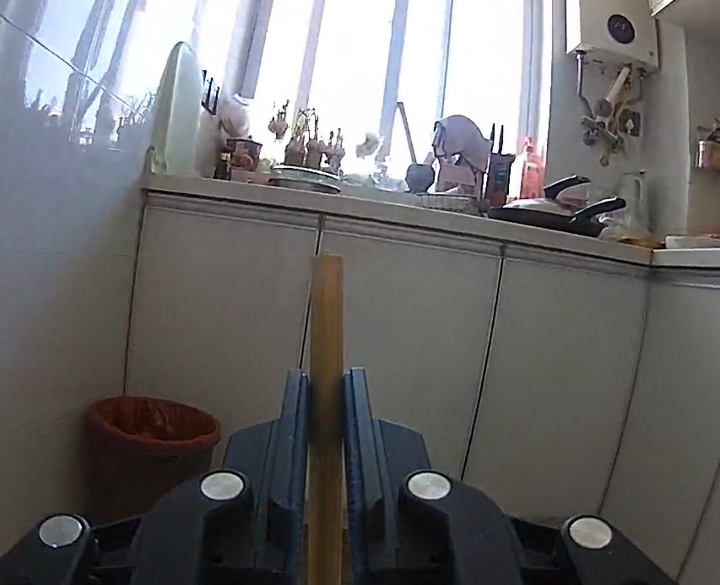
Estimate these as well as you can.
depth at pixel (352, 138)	1729 millimetres
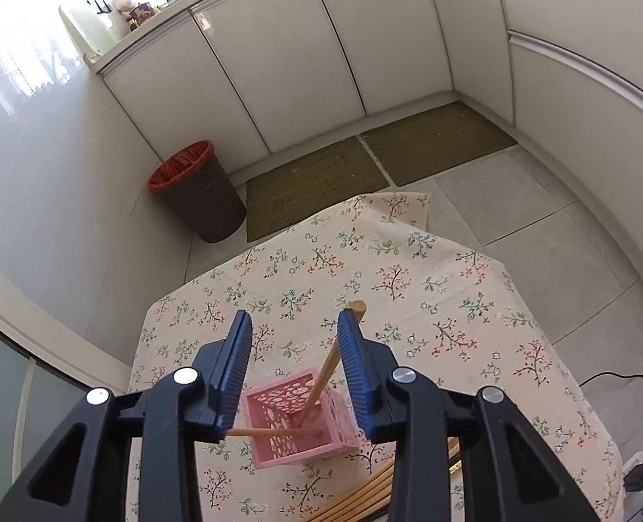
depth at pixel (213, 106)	921 millimetres
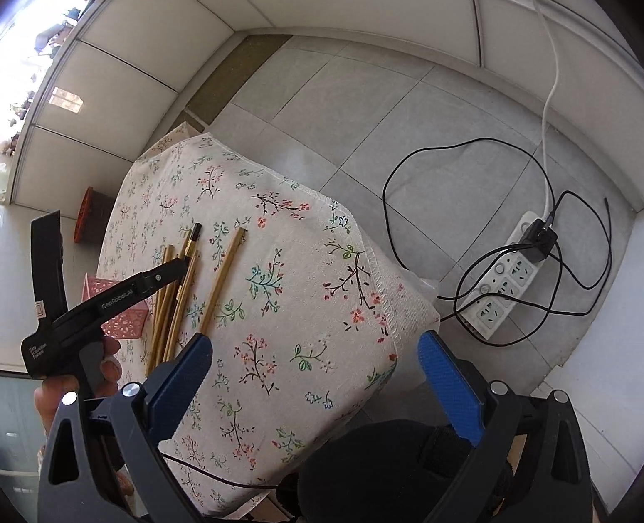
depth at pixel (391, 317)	166 millimetres
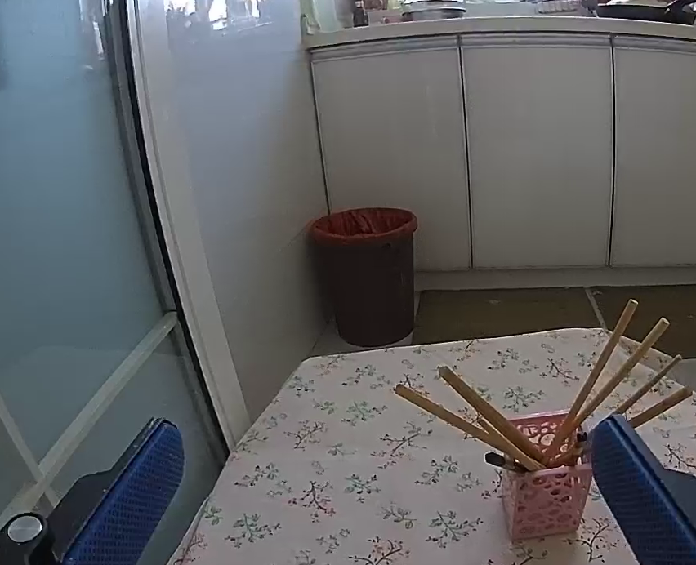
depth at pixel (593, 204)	1253 millimetres
